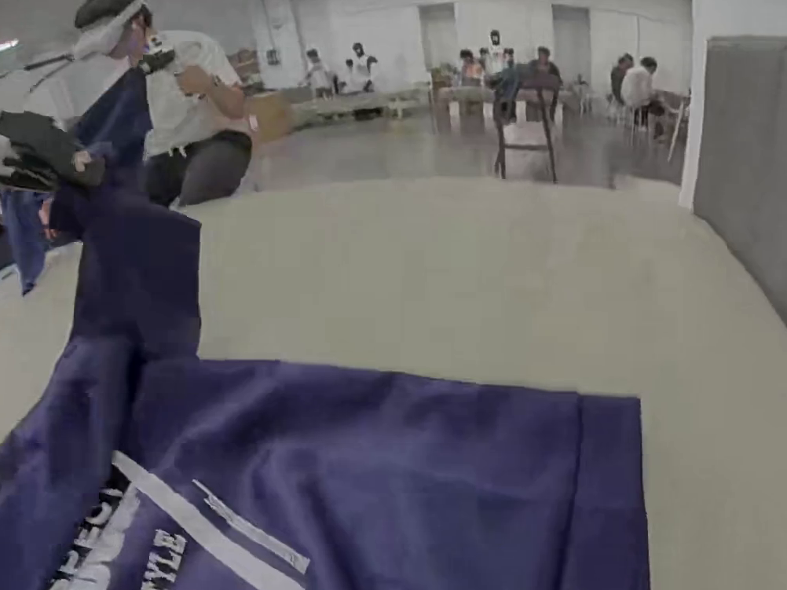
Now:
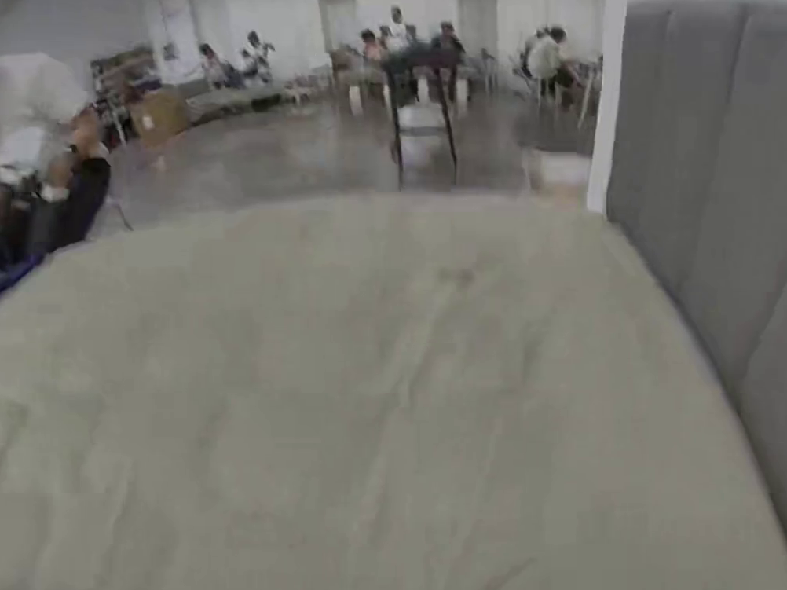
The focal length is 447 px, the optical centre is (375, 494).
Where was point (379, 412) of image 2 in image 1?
[537, 298]
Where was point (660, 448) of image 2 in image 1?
[740, 345]
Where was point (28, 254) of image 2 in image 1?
[175, 203]
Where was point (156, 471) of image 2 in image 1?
[362, 316]
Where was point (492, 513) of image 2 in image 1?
[626, 356]
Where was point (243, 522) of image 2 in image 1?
[443, 344]
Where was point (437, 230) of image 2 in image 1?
[560, 207]
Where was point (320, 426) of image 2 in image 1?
[494, 301]
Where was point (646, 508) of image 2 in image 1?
[733, 373]
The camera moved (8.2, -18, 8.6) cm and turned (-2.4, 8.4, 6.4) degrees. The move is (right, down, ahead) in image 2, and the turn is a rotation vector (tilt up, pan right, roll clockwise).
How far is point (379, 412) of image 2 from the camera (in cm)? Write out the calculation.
Same point in image 1: (537, 298)
Lens distortion: too large to triangulate
Depth by eye ≈ 36.0 cm
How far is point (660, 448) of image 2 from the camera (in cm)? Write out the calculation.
Same point in image 1: (740, 345)
Lens distortion: too large to triangulate
Depth by eye ≈ 32.0 cm
